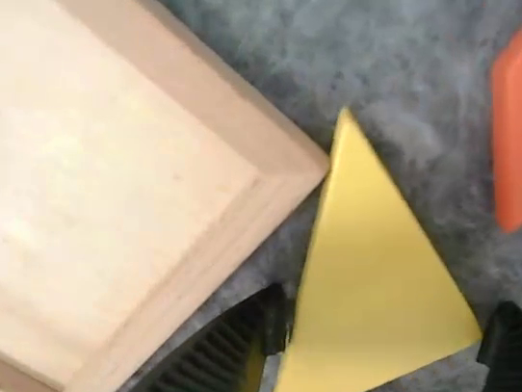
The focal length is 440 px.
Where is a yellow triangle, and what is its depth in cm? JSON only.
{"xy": [371, 260], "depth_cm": 10.4}
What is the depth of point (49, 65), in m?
0.090
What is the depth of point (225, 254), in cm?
10.6
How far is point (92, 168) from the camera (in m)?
0.100
